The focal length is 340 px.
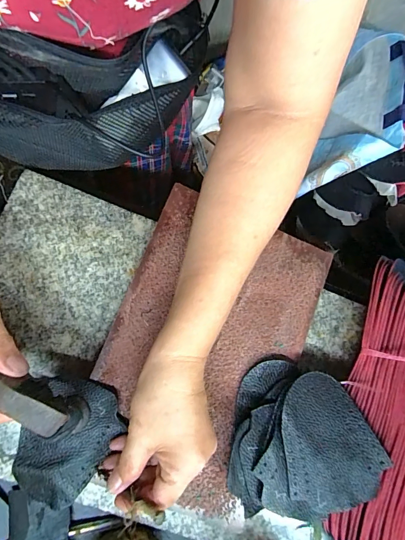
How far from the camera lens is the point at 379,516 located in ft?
0.99

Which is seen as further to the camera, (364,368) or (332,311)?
(332,311)

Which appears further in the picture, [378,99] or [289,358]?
[378,99]

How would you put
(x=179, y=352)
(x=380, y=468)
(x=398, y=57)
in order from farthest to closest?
(x=398, y=57) → (x=380, y=468) → (x=179, y=352)

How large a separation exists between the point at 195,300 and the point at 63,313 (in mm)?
148

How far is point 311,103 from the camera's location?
241 mm

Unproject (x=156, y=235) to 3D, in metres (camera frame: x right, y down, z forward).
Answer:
(-0.044, -0.034, 0.329)

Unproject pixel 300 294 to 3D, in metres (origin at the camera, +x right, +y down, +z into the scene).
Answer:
(0.099, 0.025, 0.343)

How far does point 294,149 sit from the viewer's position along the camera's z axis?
254mm

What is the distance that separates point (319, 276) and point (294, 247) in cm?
3.9

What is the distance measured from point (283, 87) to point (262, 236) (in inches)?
4.10

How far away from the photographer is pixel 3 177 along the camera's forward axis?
13.73 inches

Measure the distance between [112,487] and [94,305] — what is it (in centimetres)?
15.5

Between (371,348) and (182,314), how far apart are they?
195 millimetres

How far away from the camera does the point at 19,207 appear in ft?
1.09

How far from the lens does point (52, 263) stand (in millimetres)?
332

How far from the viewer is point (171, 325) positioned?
25.9 cm

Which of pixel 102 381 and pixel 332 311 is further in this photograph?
pixel 332 311

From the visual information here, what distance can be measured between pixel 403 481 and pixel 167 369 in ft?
0.77

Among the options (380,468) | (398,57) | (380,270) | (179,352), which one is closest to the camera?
(179,352)

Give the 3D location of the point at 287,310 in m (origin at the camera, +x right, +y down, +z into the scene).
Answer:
(0.085, 0.040, 0.340)

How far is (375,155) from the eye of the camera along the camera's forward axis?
492 millimetres

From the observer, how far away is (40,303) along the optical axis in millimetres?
325
